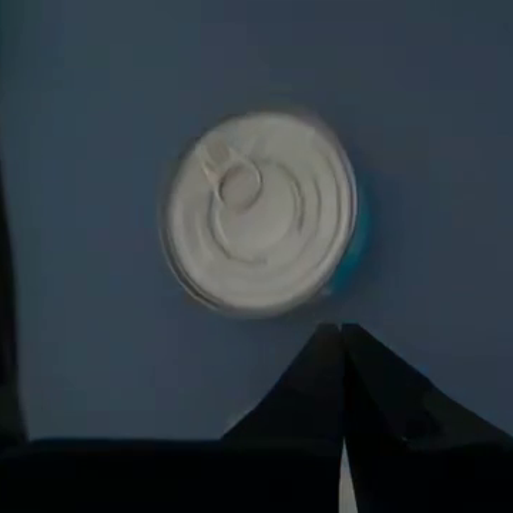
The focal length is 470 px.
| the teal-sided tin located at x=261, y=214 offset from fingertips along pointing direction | 8 cm. |
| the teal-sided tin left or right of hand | Left. |
